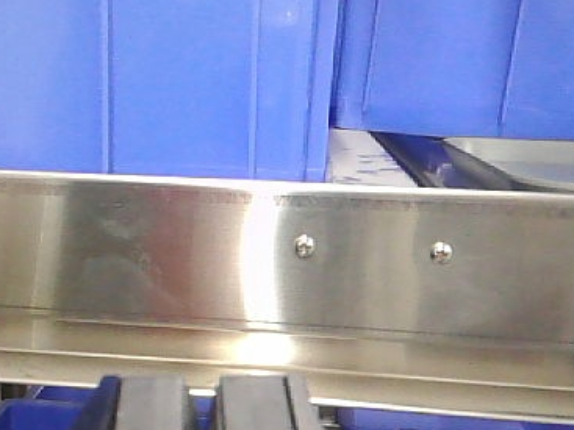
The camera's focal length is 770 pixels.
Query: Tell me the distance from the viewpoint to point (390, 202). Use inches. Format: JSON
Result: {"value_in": 13}
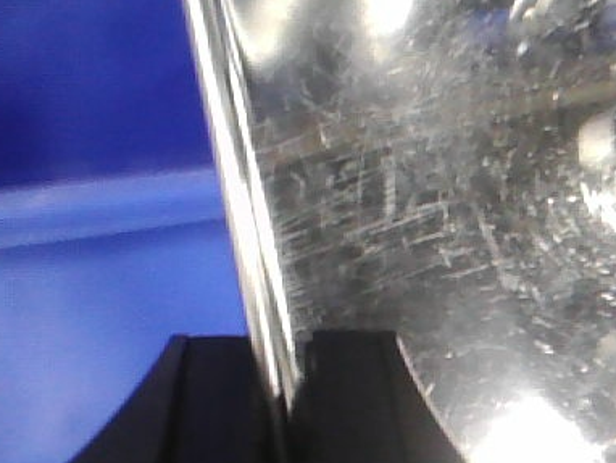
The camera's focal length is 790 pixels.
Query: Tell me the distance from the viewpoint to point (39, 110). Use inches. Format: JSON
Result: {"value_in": 24}
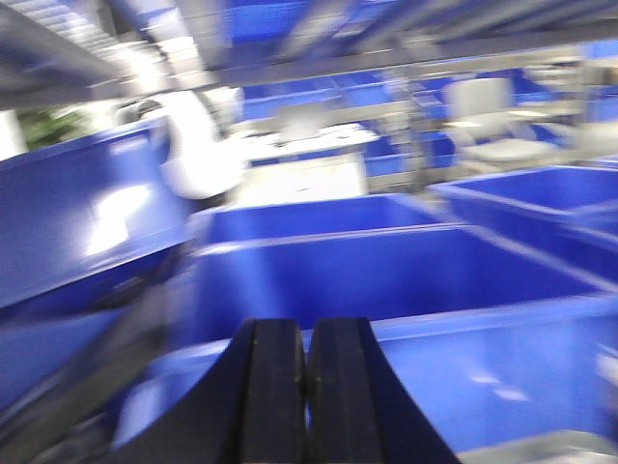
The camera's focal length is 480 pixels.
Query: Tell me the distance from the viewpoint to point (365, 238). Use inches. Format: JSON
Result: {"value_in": 30}
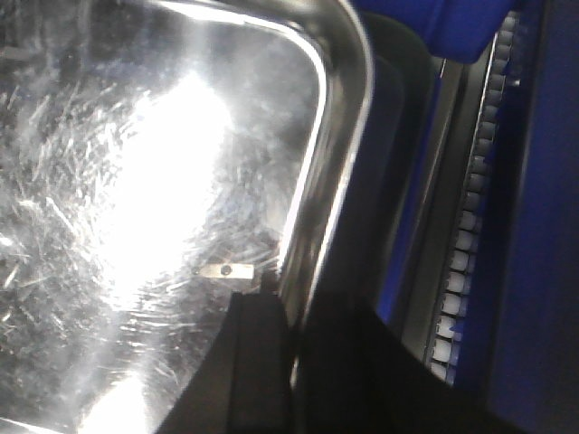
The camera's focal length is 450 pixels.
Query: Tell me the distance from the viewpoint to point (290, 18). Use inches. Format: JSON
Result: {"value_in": 6}
